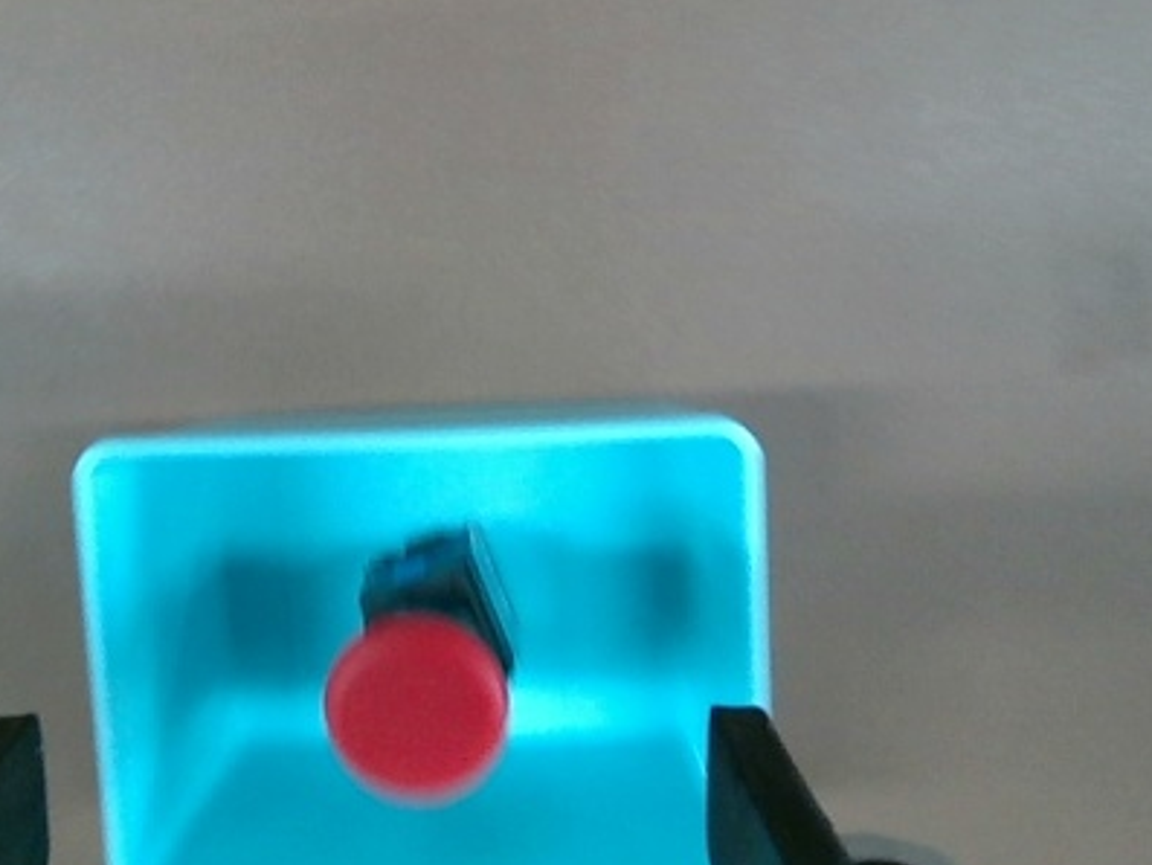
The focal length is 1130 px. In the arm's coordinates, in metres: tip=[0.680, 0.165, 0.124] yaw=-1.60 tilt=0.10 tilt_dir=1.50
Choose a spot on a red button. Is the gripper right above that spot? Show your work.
Red button: pixel (416, 703)
Going straight down, the gripper lands at: (466, 498)
Gap right in the picture ≈ -0.004 m
Gap up in the picture ≈ -0.024 m
Picture right, in the arm's axes = (cos(yaw), sin(yaw)) = (cos(-1.60), sin(-1.60)) = (-0.029, -1.000)
Picture up, in the arm's axes = (-sin(yaw), cos(yaw)) = (1.000, -0.029)
Move = gap right × picture right + gap up × picture up = -0.004 × (-0.029, -1.000) + (-0.024) × (1.000, -0.029) = (-0.024, 0.005) m
Target = tip + move = (0.680, 0.165) + (-0.024, 0.005) = (0.656, 0.170) m
Length of the move = √((-0.024)² + 0.005²) = 0.025 m
Lined up (within 0.02 m)? 0.025 ≥ 0.02, so no
